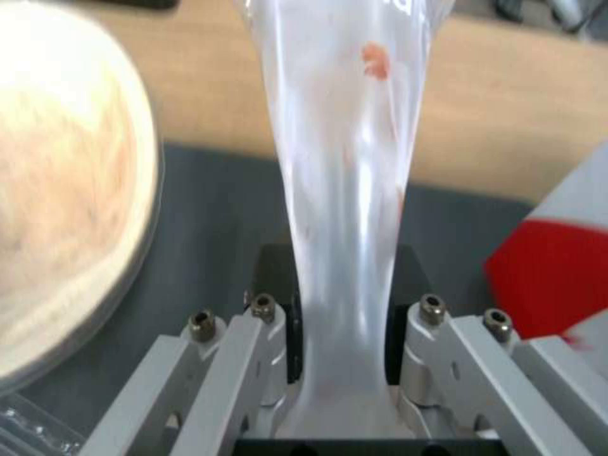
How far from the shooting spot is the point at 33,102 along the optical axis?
0.200m

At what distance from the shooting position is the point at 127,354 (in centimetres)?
17.8

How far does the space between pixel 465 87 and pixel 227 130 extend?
0.263 m

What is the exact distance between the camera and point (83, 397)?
16.5 centimetres

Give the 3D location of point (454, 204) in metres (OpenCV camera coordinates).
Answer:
(0.125, -0.015, 0.258)

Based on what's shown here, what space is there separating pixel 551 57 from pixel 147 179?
19.01 inches

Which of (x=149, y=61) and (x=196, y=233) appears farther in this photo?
(x=149, y=61)

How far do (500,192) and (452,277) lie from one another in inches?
3.71

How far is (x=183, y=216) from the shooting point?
224 mm

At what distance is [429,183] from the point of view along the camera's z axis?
0.266 metres

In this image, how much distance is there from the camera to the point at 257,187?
9.63 inches

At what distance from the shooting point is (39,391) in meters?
0.164

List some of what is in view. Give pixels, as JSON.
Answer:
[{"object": "clear plastic bag", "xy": [345, 190]}, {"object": "blurred beige bowl", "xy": [57, 190]}]

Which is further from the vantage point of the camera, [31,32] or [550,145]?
[550,145]

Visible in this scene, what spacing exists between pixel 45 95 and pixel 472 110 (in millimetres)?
370

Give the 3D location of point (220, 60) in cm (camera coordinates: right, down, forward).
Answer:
(-8.9, -12.9, 31.3)

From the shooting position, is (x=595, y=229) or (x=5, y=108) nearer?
(x=595, y=229)

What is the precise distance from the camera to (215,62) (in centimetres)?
31.1
